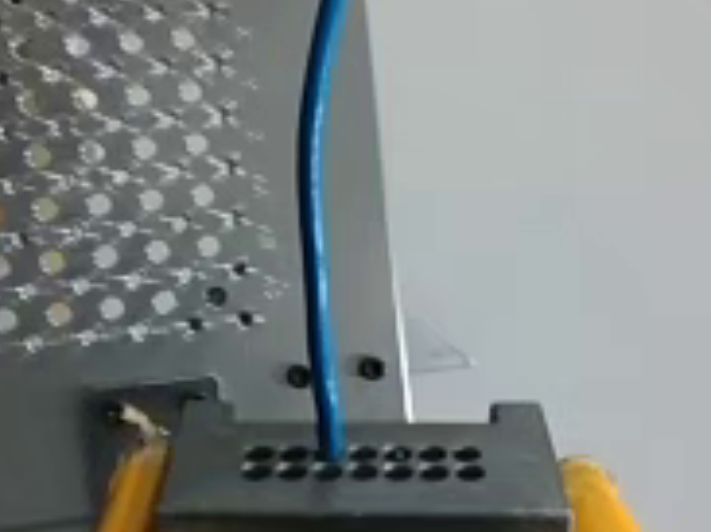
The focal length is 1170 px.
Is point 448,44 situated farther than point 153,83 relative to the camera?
Yes

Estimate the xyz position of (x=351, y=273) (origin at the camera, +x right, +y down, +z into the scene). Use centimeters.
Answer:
(-0.2, 0.3, 46.4)

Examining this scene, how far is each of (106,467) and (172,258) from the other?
0.278 ft

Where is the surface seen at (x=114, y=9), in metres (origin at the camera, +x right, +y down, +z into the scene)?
(-0.091, -0.097, 0.447)

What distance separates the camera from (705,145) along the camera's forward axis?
1.032 metres

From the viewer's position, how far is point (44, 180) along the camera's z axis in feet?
1.452

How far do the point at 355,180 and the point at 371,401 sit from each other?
8.8 cm

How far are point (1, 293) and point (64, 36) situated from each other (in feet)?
0.325

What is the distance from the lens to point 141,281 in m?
0.449

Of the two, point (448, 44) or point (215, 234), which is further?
point (448, 44)

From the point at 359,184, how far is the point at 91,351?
0.403ft

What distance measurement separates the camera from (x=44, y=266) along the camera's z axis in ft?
1.459

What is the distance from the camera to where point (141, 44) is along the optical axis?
450 millimetres

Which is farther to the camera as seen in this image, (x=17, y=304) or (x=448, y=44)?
(x=448, y=44)

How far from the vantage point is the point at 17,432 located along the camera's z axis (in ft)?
1.447

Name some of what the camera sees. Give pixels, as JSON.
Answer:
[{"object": "connector", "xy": [359, 487]}, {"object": "blue cable", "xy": [312, 165]}]

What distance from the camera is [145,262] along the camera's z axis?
1.475ft

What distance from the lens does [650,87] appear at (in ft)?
3.333
